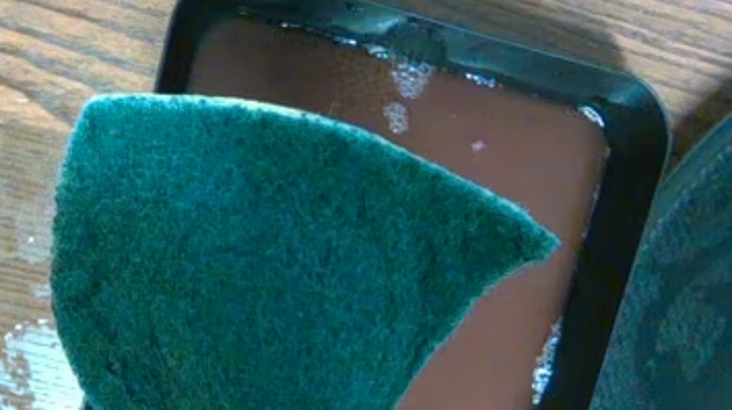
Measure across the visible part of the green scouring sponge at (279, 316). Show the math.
Actual size ~ 5.7 cm
Opposite edges: (71, 149), (392, 407)
Size in pixels = sqrt((392 - 71)**2 + (407 - 149)**2) = 412 px
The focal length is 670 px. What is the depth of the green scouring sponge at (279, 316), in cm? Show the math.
Depth = focal length * actual size / size in pixels = 670 * 5.7 / 412 = 9.3 cm
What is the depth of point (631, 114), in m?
0.255
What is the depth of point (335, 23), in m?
0.252
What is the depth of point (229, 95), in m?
0.266
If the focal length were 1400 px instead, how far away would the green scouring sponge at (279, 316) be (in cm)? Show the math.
Depth = focal length * actual size / size in pixels = 1400 * 5.7 / 412 = 19.4 cm
